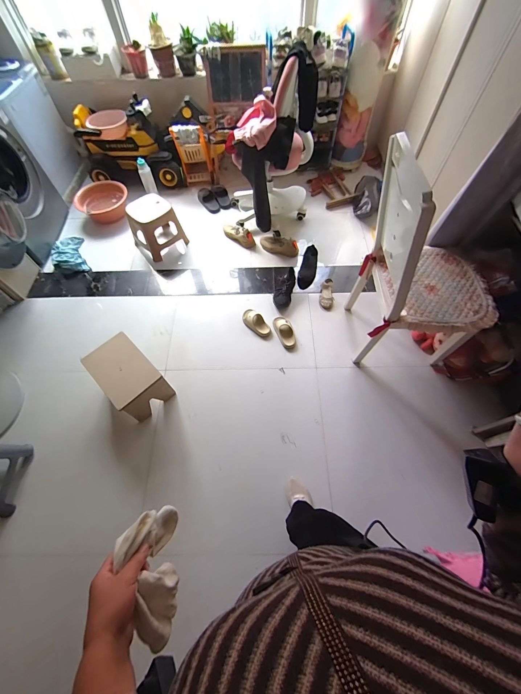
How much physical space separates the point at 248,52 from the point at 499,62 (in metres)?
1.369

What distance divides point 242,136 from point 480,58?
38.93 inches

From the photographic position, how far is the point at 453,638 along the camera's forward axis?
0.184 meters

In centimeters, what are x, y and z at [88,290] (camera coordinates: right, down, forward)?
(-103.9, -33.9, 170.3)

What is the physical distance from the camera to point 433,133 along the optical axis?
4.524 ft

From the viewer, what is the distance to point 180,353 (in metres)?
1.509

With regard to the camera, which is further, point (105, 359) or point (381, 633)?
point (105, 359)

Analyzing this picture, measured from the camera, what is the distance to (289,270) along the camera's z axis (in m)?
1.626

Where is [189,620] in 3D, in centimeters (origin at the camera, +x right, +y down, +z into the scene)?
(-26.2, 100.5, 103.4)

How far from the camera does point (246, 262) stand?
6.312 ft

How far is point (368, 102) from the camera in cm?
184.4

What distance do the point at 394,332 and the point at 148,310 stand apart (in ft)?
4.531

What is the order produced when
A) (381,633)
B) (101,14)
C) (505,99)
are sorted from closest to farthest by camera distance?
(381,633) → (505,99) → (101,14)

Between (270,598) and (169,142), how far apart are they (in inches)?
102.39

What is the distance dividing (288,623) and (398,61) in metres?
2.793

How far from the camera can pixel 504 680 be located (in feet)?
0.520

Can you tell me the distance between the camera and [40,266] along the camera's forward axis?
1.777 metres

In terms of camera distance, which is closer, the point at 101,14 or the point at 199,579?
the point at 199,579

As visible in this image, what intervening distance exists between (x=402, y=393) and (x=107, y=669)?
1.378m

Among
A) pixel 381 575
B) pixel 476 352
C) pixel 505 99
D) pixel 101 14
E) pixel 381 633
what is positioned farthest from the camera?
pixel 101 14

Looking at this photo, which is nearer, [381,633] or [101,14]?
[381,633]

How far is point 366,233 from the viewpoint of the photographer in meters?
1.881

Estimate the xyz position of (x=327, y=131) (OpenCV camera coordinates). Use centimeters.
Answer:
(48.5, -155.8, 203.0)
